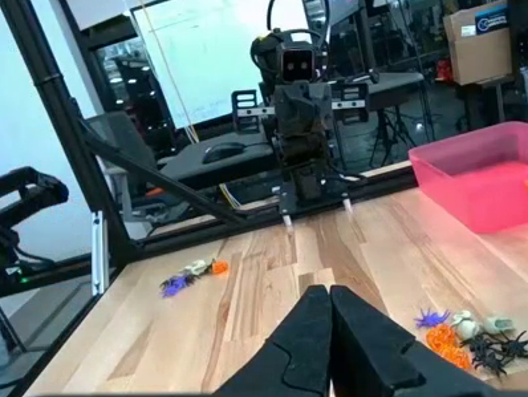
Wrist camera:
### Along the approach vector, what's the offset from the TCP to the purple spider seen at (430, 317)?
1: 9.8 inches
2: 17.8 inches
1: 9.8 inches

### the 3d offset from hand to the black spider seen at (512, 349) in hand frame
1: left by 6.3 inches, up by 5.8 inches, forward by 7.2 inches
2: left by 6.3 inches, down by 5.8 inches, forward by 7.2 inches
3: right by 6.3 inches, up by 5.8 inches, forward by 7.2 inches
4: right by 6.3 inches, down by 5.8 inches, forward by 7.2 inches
4: right by 6.3 inches, down by 5.8 inches, forward by 7.2 inches

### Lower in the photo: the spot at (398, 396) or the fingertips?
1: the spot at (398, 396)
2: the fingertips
1: the spot at (398, 396)

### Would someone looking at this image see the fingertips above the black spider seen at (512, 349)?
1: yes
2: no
1: yes

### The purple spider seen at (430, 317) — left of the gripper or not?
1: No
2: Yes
1: No

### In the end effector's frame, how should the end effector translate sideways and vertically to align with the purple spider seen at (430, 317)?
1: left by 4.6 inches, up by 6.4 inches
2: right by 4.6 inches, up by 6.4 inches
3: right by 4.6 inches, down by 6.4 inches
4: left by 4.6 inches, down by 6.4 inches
3: right by 4.6 inches, down by 6.4 inches

